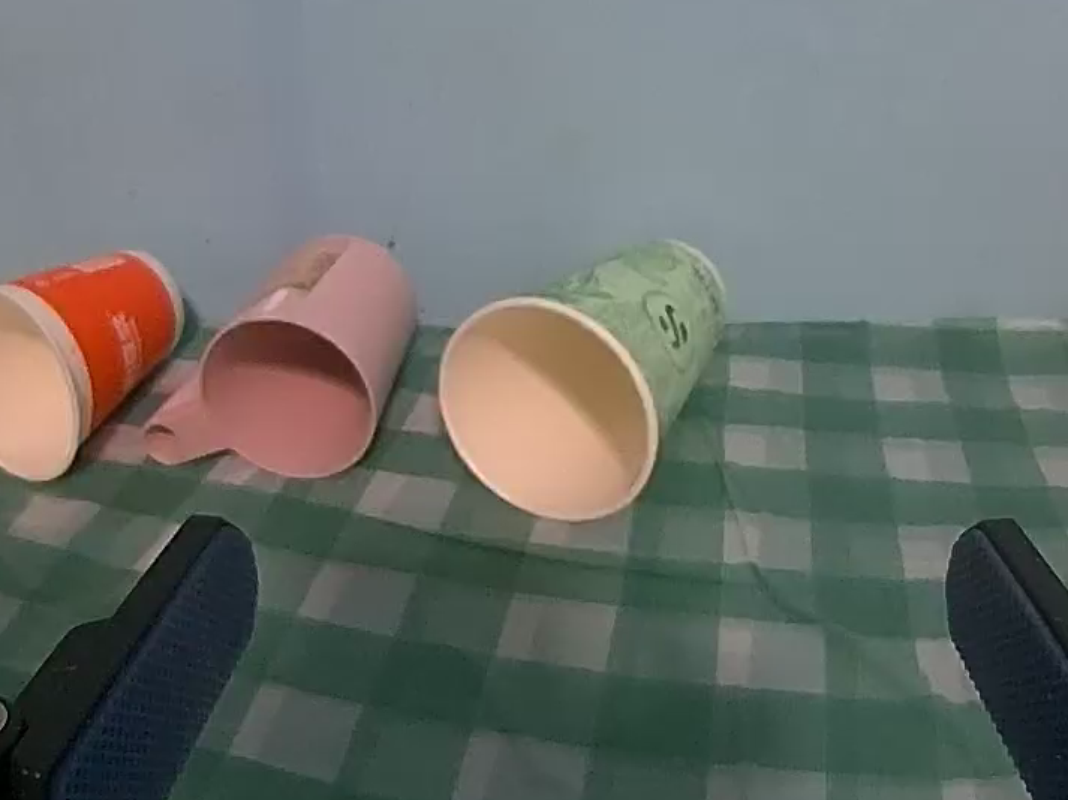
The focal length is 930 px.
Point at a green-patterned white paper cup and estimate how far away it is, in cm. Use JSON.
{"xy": [562, 387], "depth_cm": 36.3}
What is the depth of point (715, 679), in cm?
26.9
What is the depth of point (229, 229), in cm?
45.3
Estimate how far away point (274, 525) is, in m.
0.330
